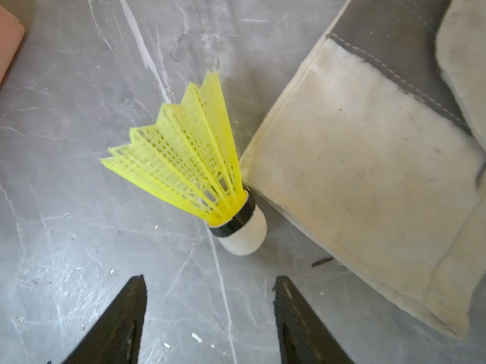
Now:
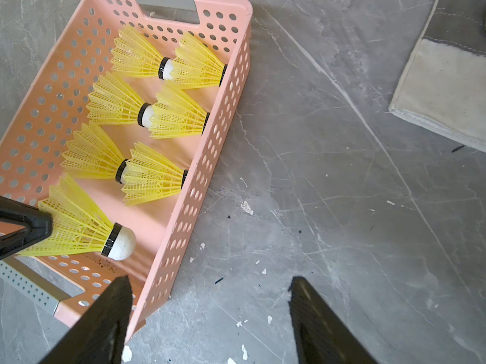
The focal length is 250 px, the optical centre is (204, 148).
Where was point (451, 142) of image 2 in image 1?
[315, 249]
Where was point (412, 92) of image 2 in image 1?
[278, 147]
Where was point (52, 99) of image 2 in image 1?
out of view
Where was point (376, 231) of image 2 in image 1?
out of view
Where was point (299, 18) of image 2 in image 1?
out of view
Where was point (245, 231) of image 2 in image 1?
out of view
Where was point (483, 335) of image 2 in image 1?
out of view
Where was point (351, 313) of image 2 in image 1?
out of view
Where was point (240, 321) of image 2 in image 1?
out of view
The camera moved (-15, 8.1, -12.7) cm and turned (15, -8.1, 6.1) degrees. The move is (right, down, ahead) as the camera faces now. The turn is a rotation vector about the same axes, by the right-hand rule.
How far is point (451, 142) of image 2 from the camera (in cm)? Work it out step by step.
Same point in image 1: (315, 249)
Lens distortion: small, but non-square pixels can throw off triangulation
Depth by eye ≈ 23.8 cm
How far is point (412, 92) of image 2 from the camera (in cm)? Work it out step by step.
Same point in image 1: (278, 147)
Lens distortion: small
With the camera's turn undone = (278, 147) rotated by (-15, 8.1, -6.1) degrees = (325, 205)
Disparity in y = 205 - 92 = 113 px
Pixels from centre = 205 - 148 = 57 px
Depth = (focal length * move down - pixels from centre * move ahead) / disparity = (250 * 8.1 - 57 * (-12.7)) / 113 = (2025 - (-723.9)) / 113 = 2748.9 / 113 = 24.3 cm
